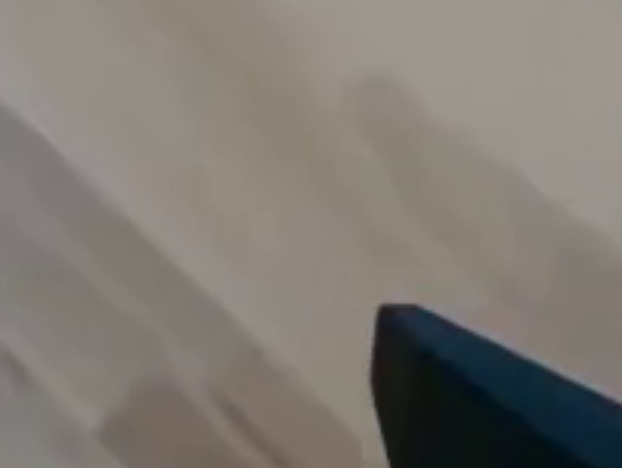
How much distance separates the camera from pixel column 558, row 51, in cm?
I'd say 29.0 cm.

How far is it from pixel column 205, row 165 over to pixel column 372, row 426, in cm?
I'd say 8.2 cm.

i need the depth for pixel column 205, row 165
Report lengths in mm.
I'd say 282 mm.

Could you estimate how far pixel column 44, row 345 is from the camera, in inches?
Roughly 16.5 in from the viewpoint.

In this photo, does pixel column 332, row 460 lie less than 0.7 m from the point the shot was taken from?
Yes.

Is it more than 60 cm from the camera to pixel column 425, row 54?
No.

